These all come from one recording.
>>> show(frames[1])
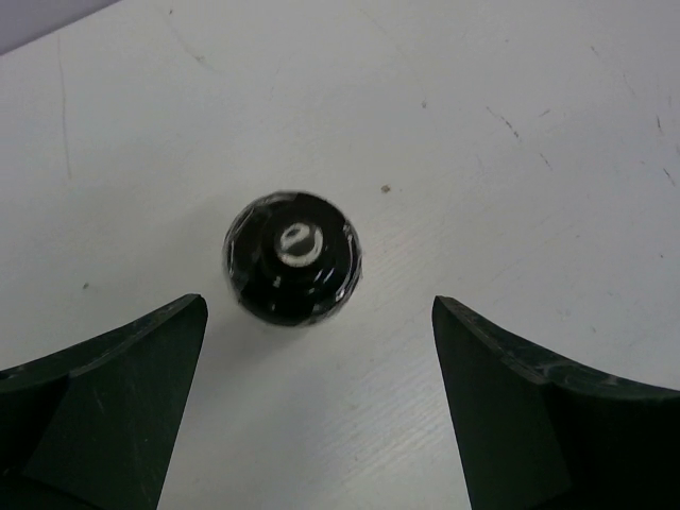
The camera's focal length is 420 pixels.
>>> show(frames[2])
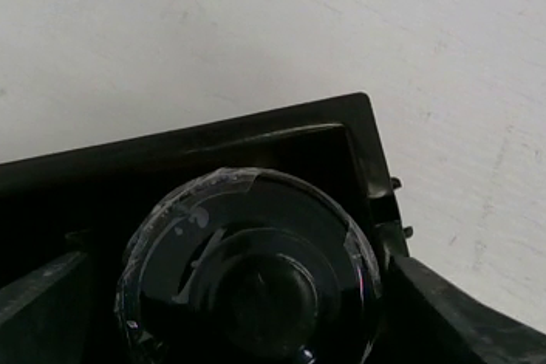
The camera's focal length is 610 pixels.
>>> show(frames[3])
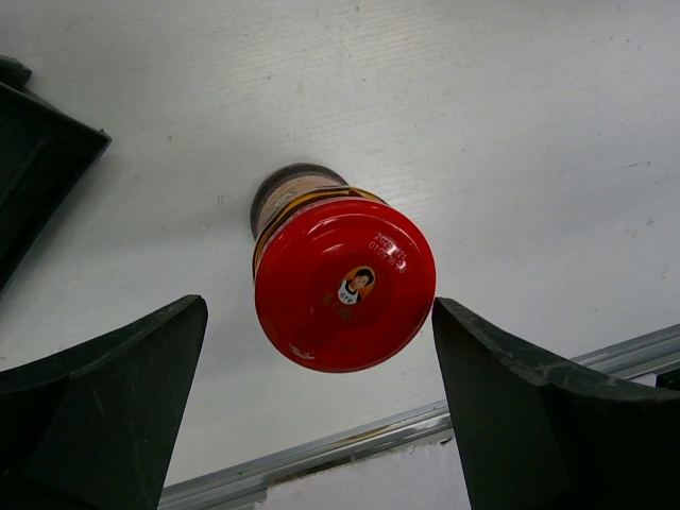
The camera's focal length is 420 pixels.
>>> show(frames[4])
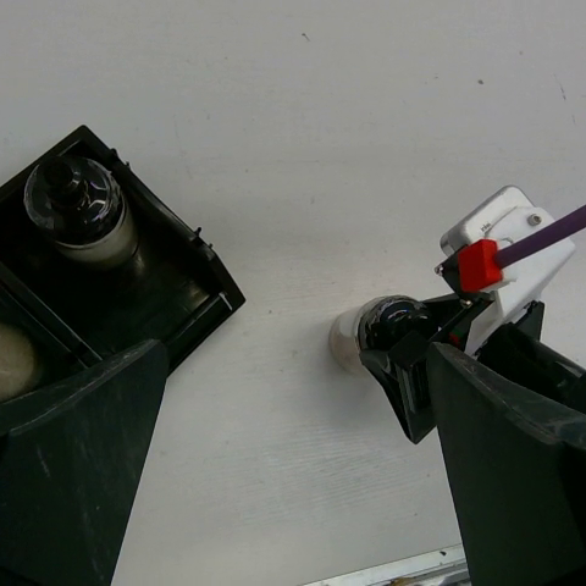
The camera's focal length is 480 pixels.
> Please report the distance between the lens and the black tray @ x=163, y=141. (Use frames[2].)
It's roughly 16.9 cm from the lens.
